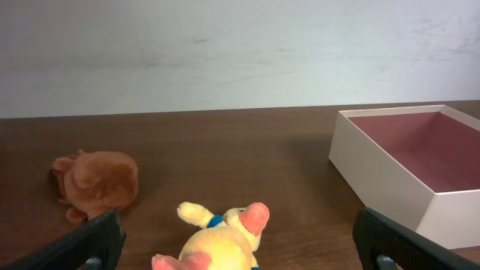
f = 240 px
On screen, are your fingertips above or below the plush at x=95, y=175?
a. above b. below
b
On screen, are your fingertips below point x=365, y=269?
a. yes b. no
b
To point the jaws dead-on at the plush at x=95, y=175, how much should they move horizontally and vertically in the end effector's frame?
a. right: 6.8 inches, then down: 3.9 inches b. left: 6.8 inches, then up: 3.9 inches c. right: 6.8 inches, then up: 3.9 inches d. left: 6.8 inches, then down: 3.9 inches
d
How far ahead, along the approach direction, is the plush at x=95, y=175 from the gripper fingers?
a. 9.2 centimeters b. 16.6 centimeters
b
